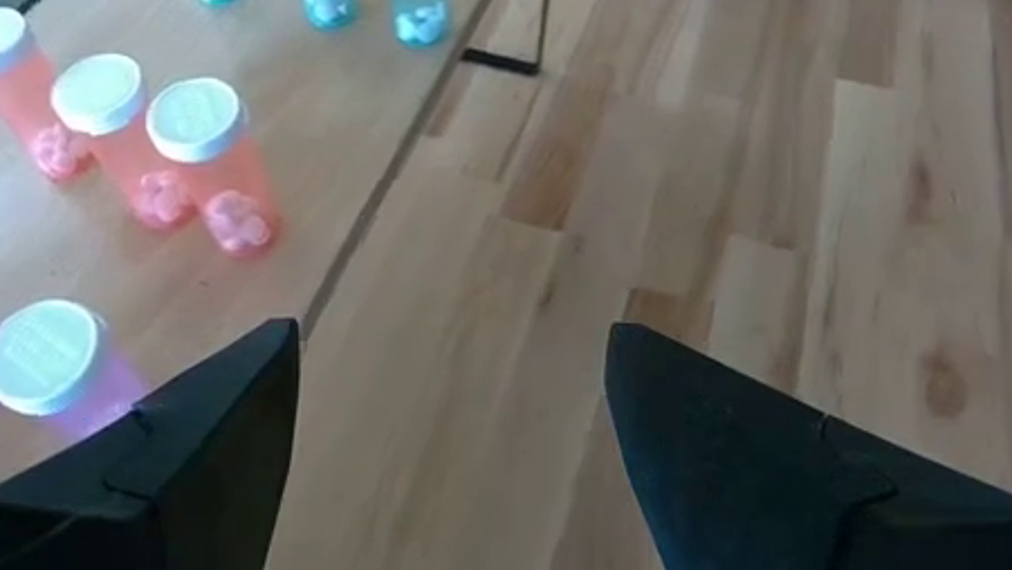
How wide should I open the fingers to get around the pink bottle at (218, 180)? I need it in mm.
About 25 millimetres across.
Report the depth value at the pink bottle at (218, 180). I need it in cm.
21.4 centimetres.
